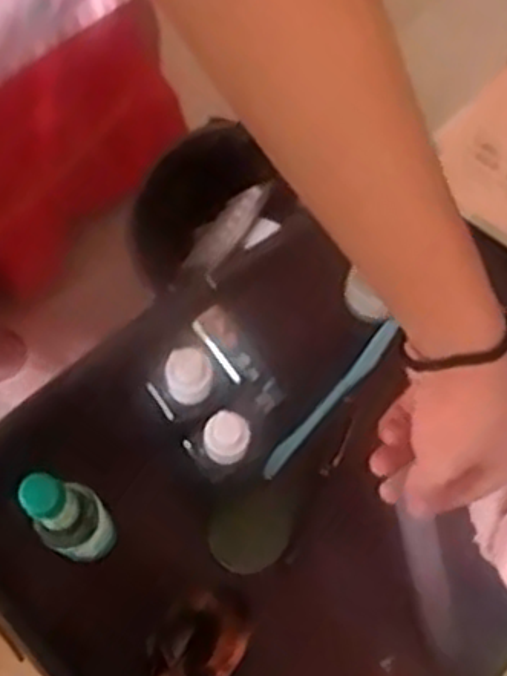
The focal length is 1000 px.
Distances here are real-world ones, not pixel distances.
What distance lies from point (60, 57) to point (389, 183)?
798 mm

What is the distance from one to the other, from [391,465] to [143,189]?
852 millimetres

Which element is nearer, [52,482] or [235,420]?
[52,482]

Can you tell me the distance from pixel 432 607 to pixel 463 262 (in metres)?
0.295

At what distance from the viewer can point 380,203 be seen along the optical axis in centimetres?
43.0

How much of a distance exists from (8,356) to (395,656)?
78.5 cm

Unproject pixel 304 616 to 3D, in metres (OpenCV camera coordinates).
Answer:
(0.034, 0.186, 0.654)

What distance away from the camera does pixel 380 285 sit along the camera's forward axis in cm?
45.7

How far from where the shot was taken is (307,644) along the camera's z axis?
64.8 cm

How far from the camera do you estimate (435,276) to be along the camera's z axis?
0.441m

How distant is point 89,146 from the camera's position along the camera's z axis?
1.321 meters

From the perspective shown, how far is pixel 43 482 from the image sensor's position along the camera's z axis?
47.7 cm

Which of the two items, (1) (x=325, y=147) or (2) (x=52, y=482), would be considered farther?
(2) (x=52, y=482)

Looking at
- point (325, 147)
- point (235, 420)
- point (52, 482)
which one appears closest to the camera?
point (325, 147)

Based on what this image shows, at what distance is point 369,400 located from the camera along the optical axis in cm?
68.1

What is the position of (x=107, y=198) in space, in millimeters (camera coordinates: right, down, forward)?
(-193, -182, 1341)

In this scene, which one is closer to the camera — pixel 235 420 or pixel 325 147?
pixel 325 147

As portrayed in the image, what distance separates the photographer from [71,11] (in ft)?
3.602

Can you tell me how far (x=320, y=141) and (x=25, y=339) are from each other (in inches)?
37.94

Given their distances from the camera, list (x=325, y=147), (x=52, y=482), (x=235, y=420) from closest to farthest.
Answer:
1. (x=325, y=147)
2. (x=52, y=482)
3. (x=235, y=420)

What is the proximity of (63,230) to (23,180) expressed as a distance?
0.183 meters

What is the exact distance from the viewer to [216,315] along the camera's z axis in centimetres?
69.3

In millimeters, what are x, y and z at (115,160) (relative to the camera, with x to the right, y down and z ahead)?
(-180, -229, 1326)
